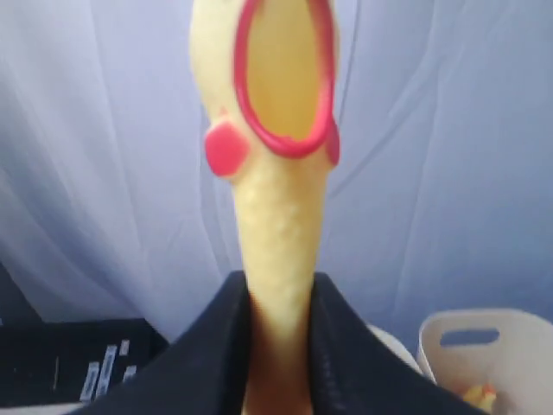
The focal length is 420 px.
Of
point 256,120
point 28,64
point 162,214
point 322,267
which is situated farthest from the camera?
point 322,267

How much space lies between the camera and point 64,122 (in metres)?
0.53

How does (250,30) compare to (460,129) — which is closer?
(250,30)

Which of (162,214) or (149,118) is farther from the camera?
(162,214)

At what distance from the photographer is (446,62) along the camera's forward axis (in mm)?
539

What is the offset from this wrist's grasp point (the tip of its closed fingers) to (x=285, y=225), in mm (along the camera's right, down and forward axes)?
(1, -23, -22)

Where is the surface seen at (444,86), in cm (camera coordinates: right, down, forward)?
(21.8, -13.1, 55.4)

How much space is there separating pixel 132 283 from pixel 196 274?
11.2cm

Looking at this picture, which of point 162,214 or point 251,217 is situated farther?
point 162,214

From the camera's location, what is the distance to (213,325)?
0.284ft

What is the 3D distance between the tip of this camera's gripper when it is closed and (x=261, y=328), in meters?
0.02

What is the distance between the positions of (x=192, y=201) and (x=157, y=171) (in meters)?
0.06

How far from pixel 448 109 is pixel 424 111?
31mm

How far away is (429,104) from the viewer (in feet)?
1.85

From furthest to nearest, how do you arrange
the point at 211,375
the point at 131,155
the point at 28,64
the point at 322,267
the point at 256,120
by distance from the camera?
the point at 322,267
the point at 131,155
the point at 28,64
the point at 256,120
the point at 211,375

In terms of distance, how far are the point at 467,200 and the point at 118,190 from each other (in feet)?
1.66

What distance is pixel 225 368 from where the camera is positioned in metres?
0.07

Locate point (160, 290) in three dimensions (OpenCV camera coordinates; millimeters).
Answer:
(-188, 166, 695)

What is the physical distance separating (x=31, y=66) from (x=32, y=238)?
1.075ft

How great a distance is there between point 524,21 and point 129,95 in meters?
0.48

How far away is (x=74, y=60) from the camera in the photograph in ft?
1.60

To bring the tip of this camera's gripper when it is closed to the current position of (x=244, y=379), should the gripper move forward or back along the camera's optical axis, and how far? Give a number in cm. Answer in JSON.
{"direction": "back", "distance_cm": 2.2}

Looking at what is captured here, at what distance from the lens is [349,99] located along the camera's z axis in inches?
21.83

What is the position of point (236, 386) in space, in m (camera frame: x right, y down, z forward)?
(-0.008, 0.038, 0.083)

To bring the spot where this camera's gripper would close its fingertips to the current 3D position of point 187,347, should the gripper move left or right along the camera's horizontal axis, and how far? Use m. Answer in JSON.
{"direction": "left", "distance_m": 0.018}

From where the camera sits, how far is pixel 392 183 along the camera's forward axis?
2.030 ft

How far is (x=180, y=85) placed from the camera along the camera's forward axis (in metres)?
0.52
